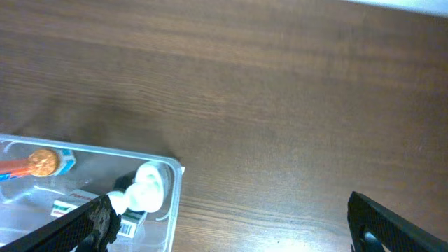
I want to know how far the small box near (72, 200) is from the camera.
(a) 332 mm (b) 647 mm
(a) 332 mm
Horizontal alignment with the small box near (72, 200) requires moving which way, left or right?
(a) right (b) left
(b) left
